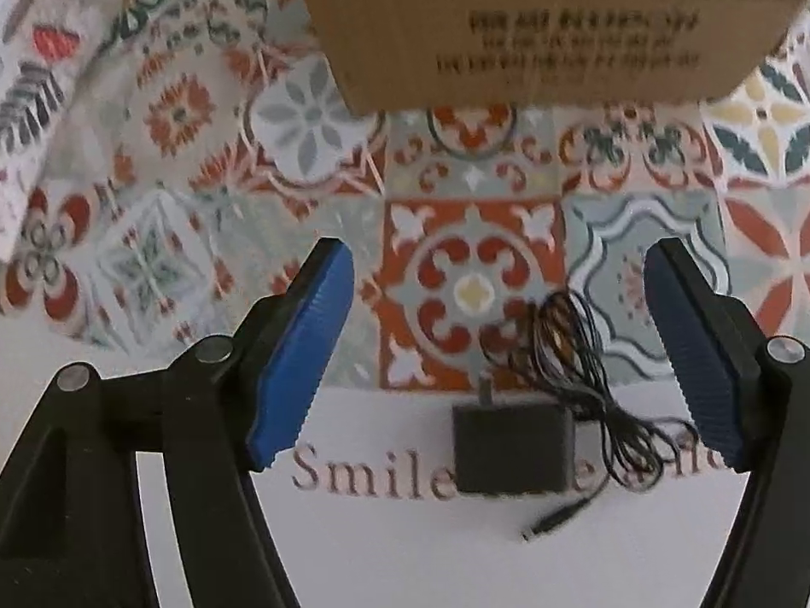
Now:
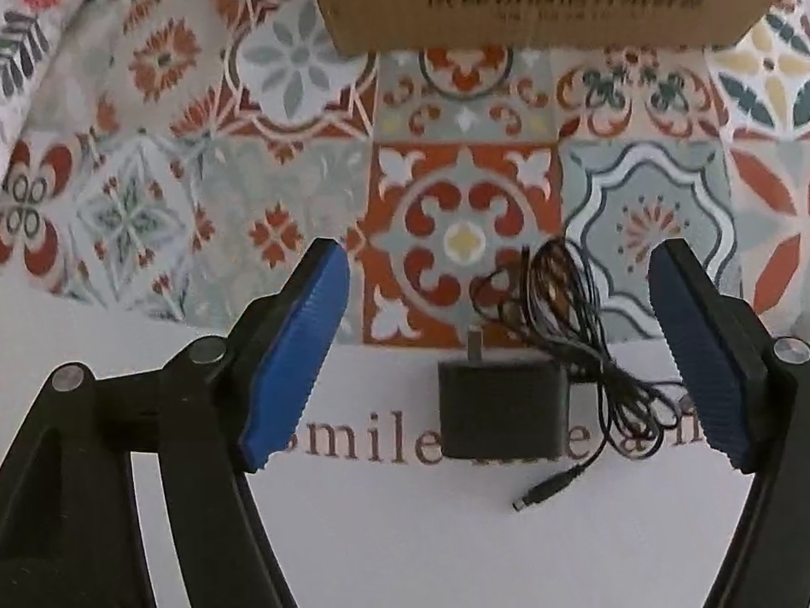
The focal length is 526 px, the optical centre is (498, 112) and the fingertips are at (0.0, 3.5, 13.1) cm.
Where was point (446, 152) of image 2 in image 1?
[455, 209]
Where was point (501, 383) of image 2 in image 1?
[510, 423]
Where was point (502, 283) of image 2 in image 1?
[510, 331]
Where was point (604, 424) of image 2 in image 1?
[607, 459]
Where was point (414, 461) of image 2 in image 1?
[430, 497]
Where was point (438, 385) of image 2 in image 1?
[451, 426]
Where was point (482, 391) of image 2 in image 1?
[493, 431]
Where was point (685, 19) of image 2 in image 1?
[681, 76]
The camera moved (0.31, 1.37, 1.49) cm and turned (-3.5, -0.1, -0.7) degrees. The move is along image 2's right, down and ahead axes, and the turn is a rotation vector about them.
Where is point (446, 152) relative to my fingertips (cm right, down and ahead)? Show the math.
In image 1: (455, 209)
Lens distortion: small
With the camera's turn undone = (455, 209) rotated by (3.5, 0.1, 0.7) degrees = (455, 176)
Shift in y = 176 - 152 = 24 px
Pixels from centre = 176 - 112 = 64 px
Depth = (focal length · move down - pixels from centre · move ahead) / shift = (526 · 1.37 - 64 · 1.49) / 24 = (720.62 - 95.36) / 24 = 625.26 / 24 = 26.1 cm
Right of the camera = (x - centre x) · depth / focal length = (446 - 498) · 26.1 / 526 = -2.6 cm
Down from the camera = (y - centre y) · depth / focal length = (152 - 112) · 26.1 / 526 = 2.0 cm
Offset = (right, down, depth) - fingertips = (-2.6, 2.0, 26.1) - (0.0, 3.5, 13.1) = (-2.6, -1.5, 13.0) cm
Is that point where the fingertips would close? no
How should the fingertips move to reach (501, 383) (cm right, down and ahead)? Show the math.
In image 1: (510, 423)
Lens distortion: too large to triangulate
Estimated depth ≈ 18.8 cm
Right of the camera ≈ 0.1 cm
Down from the camera ≈ 10.7 cm
Offset = (right, down, depth) - fingertips = (0.1, 10.7, 18.8) - (0.0, 3.5, 13.1) = (0.1, 7.2, 5.7) cm
Is that point where the fingertips would close? no
